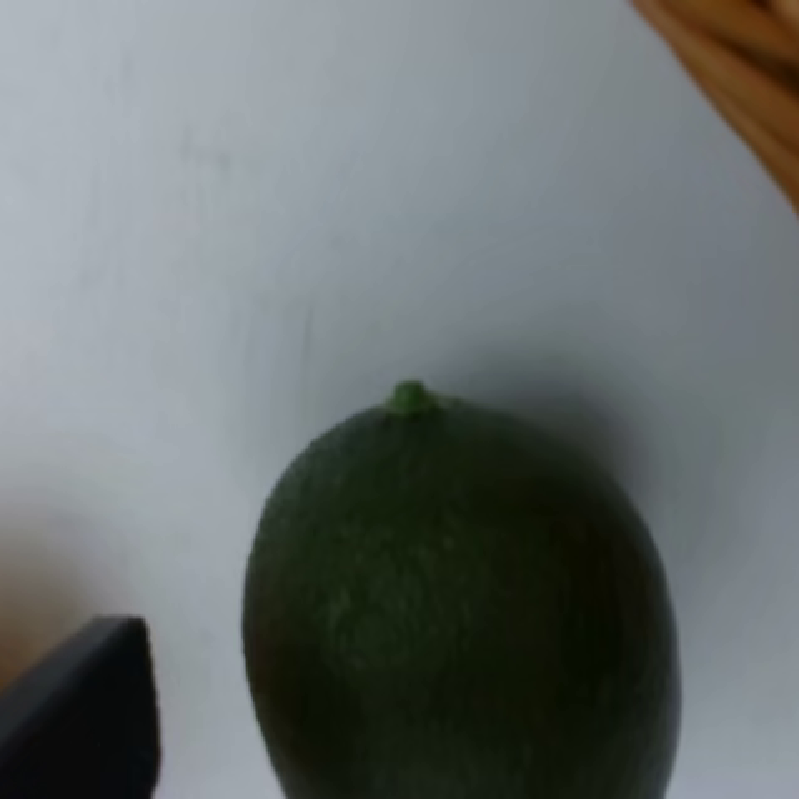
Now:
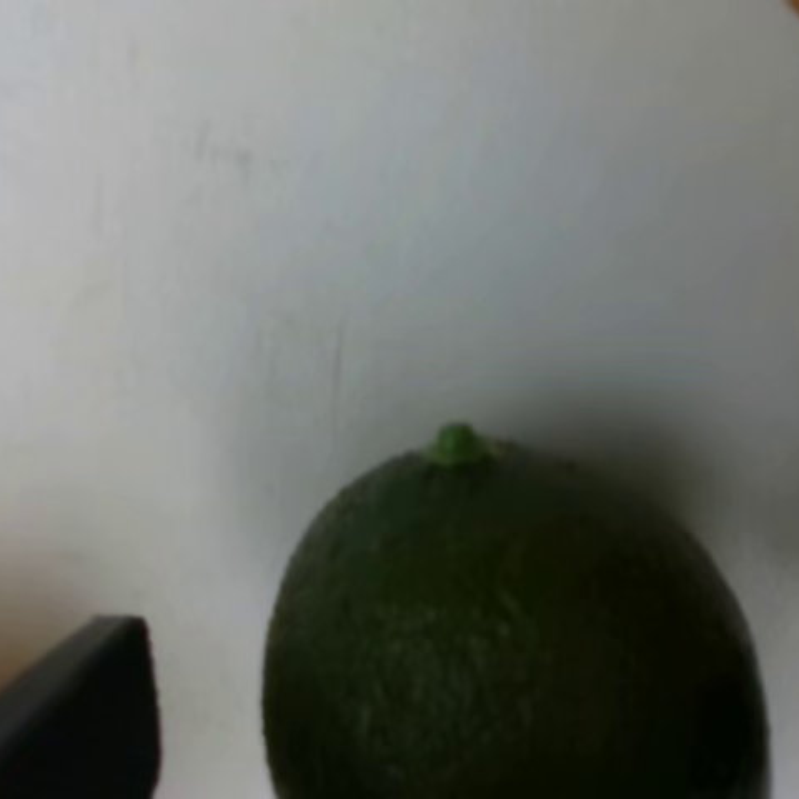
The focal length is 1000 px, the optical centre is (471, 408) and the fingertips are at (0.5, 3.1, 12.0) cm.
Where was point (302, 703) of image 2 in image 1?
[277, 613]
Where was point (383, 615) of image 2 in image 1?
[347, 534]
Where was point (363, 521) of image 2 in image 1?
[330, 462]
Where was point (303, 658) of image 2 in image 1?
[278, 575]
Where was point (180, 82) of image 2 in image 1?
[164, 84]
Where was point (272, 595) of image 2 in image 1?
[251, 534]
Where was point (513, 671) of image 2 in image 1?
[454, 575]
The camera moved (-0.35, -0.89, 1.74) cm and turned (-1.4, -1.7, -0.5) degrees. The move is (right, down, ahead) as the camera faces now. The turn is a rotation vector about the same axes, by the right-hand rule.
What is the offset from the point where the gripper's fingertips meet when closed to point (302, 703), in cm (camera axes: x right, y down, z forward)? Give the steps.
Match in image 1: (277, 613)
Lens distortion: small
With the camera's turn undone = (277, 613) rotated by (1.4, 1.7, 0.5) degrees = (307, 585)
Disparity in y = 585 − 703 = -118 px
Pixels from centre = 585 − 408 = 177 px
Depth = (focal length × move down − pixels from centre × move ahead) ÷ disparity = (1000 × (-0.89) − 177 × 1.74) ÷ (-118) = (-890 − 307.98) ÷ (-118) = -1197.98 ÷ (-118) = 10.2 cm
Right of the camera = (x − centre x) × depth ÷ focal length = (302 − 471) × 10.2 ÷ 1000 = -1.7 cm
Down from the camera = (y − centre y) × depth ÷ focal length = (703 − 408) × 10.2 ÷ 1000 = 3.0 cm
Offset = (right, down, depth) − fingertips = (-1.7, 3.0, 10.2) − (0.5, 3.1, 12.0) = (-2.2, -0.1, -1.8) cm
Between the fingers? maybe
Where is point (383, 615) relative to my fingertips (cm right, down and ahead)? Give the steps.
Match in image 1: (347, 534)
Lens distortion: small
With the camera's turn undone = (347, 534) rotated by (1.4, 1.7, 0.5) degrees = (376, 508)
Disparity in y = 508 − 615 = -107 px
Pixels from centre = 508 − 408 = 100 px
Depth = (focal length × move down − pixels from centre × move ahead) ÷ disparity = (1000 × (-0.89) − 100 × 1.74) ÷ (-107) = (-890 − 174) ÷ (-107) = -1064 ÷ (-107) = 9.9 cm
Right of the camera = (x − centre x) × depth ÷ focal length = (383 − 471) × 9.9 ÷ 1000 = -0.9 cm
Down from the camera = (y − centre y) × depth ÷ focal length = (615 − 408) × 9.9 ÷ 1000 = 2.0 cm
Offset = (right, down, depth) − fingertips = (-0.9, 2.0, 9.9) − (0.5, 3.1, 12.0) = (-1.4, -1.1, -2.1) cm
Between the fingers? maybe
